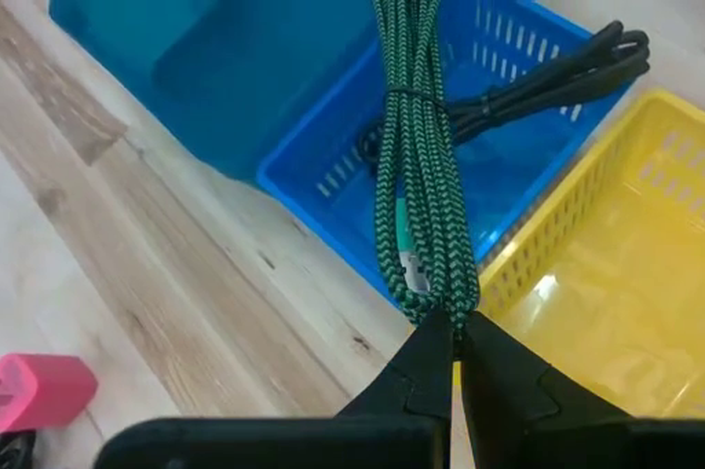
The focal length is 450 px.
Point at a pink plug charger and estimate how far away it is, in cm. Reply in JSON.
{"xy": [32, 394], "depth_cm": 23.2}
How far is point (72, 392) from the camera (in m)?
0.253
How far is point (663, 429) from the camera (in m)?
0.035
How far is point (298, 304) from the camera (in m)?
0.258
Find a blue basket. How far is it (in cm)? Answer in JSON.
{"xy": [503, 35], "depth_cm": 23.8}
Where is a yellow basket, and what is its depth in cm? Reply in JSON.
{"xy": [668, 277], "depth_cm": 22.4}
